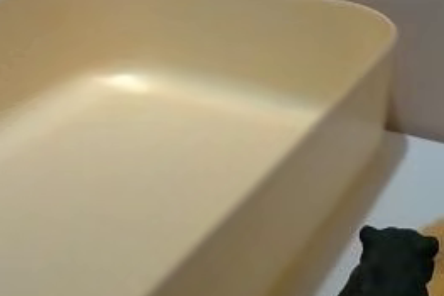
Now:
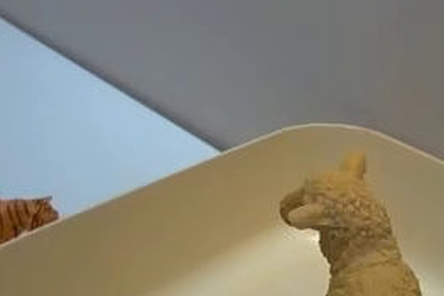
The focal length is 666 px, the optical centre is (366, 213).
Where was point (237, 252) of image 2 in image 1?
[41, 101]
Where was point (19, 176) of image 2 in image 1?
out of view
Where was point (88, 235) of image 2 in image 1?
out of view
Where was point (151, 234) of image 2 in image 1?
out of view
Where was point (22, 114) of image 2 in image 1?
out of view
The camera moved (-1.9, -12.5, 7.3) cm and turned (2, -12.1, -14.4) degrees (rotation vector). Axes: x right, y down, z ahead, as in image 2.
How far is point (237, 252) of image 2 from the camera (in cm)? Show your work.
In image 1: (41, 101)
Lens distortion: small
Without the rotation = (41, 101) rotated by (-2, 12.1, 14.4) degrees = (233, 77)
Parallax in y = 77 - 252 = -175 px
Pixels from centre = 77 - 213 = -136 px
Depth = (focal length · move down - pixels from centre · move ahead) / parallax = (666 · (-12.5) - (-136) · 7.3) / (-175) = (-8325 - (-992.8)) / (-175) = -7332.2 / (-175) = 41.9 cm
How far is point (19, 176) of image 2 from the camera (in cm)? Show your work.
In image 1: out of view, so can't triangulate
Depth by eye ≈ 47.9 cm
